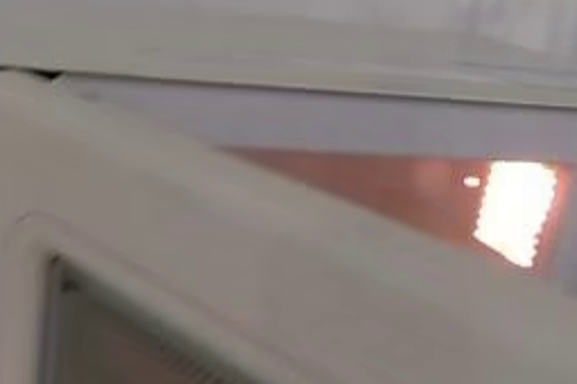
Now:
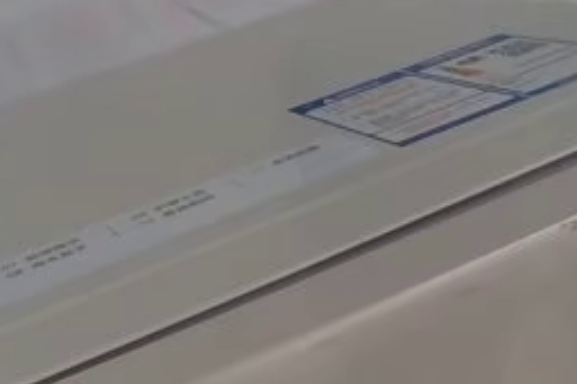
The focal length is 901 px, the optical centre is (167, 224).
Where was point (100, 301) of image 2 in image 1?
[379, 80]
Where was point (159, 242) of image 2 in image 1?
[399, 76]
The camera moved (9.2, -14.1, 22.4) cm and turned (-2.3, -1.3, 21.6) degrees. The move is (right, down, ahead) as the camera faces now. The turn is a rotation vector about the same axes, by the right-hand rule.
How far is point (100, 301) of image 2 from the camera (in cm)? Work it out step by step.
Same point in image 1: (379, 80)
Lens distortion: small
Without the rotation = (379, 80) rotated by (2.3, 1.3, -21.6) degrees = (326, -30)
Parallax in y = -30 - 301 = -331 px
Pixels from centre = -30 - 224 = -254 px
Depth = (focal length * move down - pixels from centre * move ahead) / parallax = (901 * (-14.1) - (-254) * 22.4) / (-331) = (-12704.1 - (-5689.6)) / (-331) = -7014.5 / (-331) = 21.2 cm
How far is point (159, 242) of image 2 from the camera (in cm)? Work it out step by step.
Same point in image 1: (399, 76)
Lens distortion: small
Without the rotation = (399, 76) rotated by (2.3, 1.3, -21.6) degrees = (344, -42)
Parallax in y = -42 - 242 = -284 px
Pixels from centre = -42 - 224 = -266 px
Depth = (focal length * move down - pixels from centre * move ahead) / parallax = (901 * (-14.1) - (-266) * 22.4) / (-284) = (-12704.1 - (-5958.4)) / (-284) = -6745.7 / (-284) = 23.8 cm
